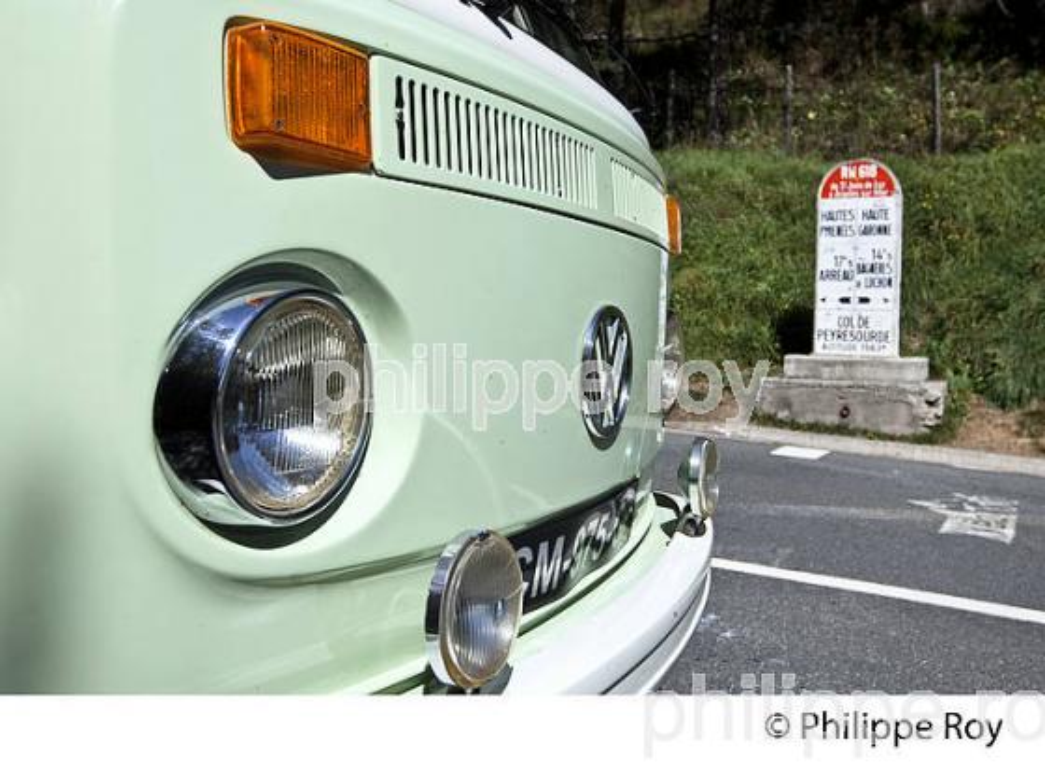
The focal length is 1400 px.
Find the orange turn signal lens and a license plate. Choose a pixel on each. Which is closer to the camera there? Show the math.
Orange turn signal lens: pixel (297, 99), depth ~ 113.9 cm
License plate: pixel (571, 547), depth ~ 151.8 cm
Comparison: 113.9 < 151.8
Closer to the camera: orange turn signal lens
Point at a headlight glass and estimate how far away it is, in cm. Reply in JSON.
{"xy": [265, 411], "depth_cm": 114.5}
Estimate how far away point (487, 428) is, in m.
1.348
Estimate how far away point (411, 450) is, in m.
1.251
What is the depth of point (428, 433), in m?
1.268
